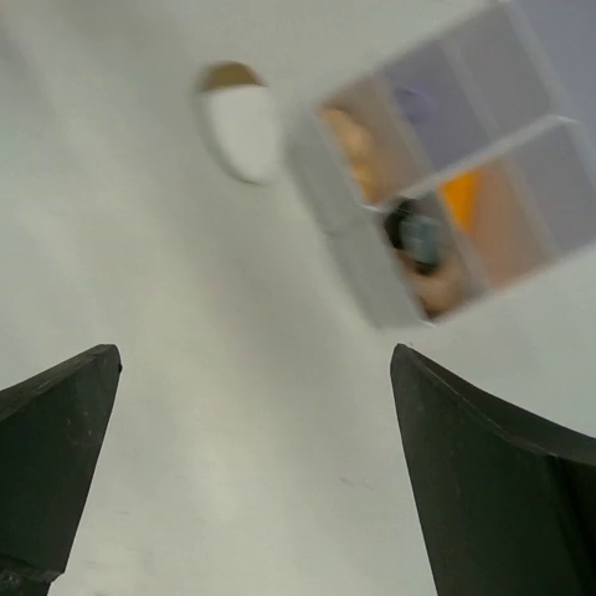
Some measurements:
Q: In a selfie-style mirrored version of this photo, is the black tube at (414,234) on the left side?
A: Yes
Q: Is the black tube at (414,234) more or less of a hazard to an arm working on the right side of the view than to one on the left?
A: More
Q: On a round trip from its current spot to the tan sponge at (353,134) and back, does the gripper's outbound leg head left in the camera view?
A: No
